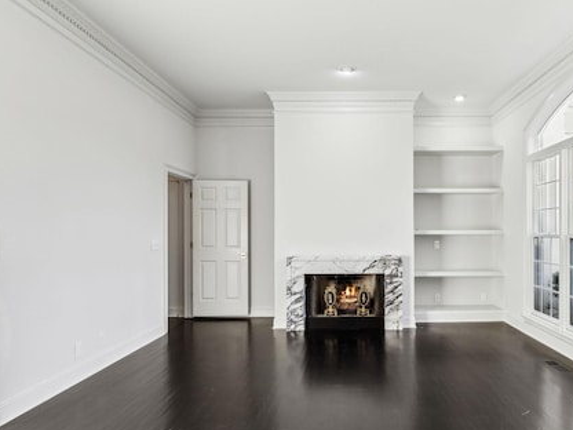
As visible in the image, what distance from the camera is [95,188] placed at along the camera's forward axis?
14.6ft

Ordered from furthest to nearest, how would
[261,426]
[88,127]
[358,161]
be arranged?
1. [358,161]
2. [88,127]
3. [261,426]

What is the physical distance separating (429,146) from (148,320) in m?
4.53

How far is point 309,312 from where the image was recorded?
6045mm

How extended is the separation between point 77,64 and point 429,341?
179 inches

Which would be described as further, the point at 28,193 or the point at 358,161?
the point at 358,161

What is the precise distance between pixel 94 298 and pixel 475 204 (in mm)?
5173

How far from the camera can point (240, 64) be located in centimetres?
507

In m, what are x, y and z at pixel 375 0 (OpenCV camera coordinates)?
(0.72, -1.69, 3.60)

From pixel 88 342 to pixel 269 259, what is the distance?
10.0ft

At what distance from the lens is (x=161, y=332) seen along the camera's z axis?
19.0ft

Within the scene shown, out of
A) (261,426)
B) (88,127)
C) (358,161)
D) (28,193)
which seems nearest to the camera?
(261,426)

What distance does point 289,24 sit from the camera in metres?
4.09

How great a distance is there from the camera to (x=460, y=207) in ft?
21.5

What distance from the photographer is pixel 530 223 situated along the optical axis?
5324 mm

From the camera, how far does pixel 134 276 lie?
16.9 feet

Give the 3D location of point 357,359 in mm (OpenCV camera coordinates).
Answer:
(734, 1480, 4521)

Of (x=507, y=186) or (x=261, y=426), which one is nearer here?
(x=261, y=426)

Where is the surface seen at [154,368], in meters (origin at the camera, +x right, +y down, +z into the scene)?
(-1.23, 1.47, 4.43)

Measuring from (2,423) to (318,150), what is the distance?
169 inches

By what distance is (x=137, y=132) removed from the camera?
5270mm

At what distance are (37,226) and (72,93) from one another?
1210 mm

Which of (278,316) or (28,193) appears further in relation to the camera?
(278,316)
